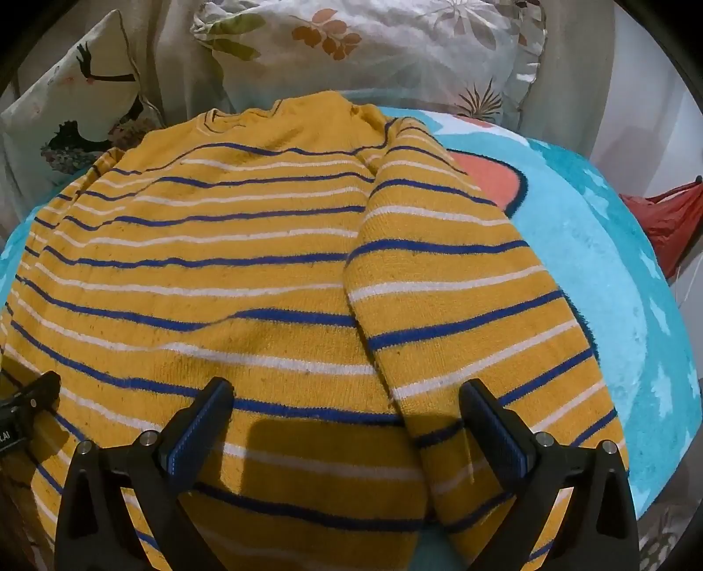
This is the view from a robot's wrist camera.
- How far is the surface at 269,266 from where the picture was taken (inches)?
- 4.9 inches.
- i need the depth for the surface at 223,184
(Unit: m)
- 0.161 meters.
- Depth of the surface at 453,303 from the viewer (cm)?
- 10.9 centimeters.
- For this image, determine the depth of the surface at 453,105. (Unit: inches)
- 11.7 inches.
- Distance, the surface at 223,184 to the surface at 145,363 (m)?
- 0.128 meters.
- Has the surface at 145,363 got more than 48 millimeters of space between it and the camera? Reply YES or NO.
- YES.
